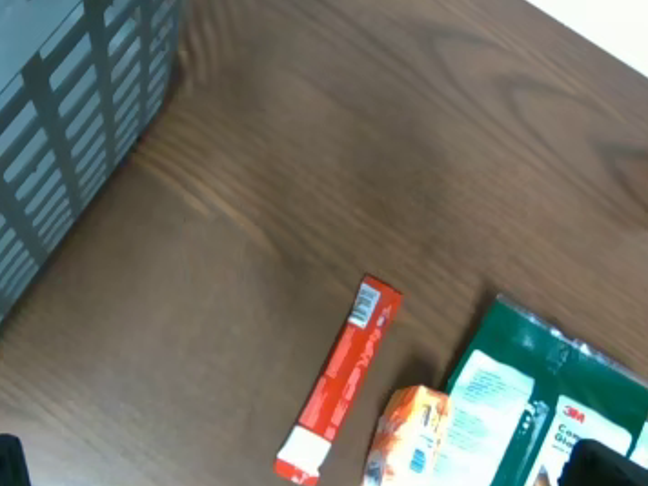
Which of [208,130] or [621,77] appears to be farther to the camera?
[621,77]

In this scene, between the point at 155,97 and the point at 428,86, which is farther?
the point at 428,86

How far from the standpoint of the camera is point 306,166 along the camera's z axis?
0.475m

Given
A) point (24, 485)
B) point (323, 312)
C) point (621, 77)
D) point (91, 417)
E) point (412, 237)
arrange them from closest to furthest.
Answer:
1. point (24, 485)
2. point (91, 417)
3. point (323, 312)
4. point (412, 237)
5. point (621, 77)

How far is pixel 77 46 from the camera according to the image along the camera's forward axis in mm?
235

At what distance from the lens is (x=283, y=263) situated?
447mm

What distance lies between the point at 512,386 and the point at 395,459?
109mm

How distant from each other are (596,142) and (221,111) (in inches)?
13.29

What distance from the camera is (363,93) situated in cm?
50.7

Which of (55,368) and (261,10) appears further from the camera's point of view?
(261,10)

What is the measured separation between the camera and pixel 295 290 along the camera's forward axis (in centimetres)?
44.4

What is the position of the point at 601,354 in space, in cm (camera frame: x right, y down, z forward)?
(22.6, 9.1, 48.7)

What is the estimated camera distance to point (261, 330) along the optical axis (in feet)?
1.407

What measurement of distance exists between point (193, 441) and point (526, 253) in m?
0.304

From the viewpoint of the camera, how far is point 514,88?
54.4cm

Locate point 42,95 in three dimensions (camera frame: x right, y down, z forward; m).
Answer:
(-0.111, -0.058, 0.230)

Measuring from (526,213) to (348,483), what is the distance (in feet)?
0.873

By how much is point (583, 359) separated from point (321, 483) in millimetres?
213

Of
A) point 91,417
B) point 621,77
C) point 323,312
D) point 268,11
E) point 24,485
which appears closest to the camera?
point 24,485

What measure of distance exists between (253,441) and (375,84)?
1.009 ft

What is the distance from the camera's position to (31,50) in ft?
0.676

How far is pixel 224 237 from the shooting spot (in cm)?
44.3

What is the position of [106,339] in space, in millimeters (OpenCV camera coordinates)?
(-152, 67, 403)
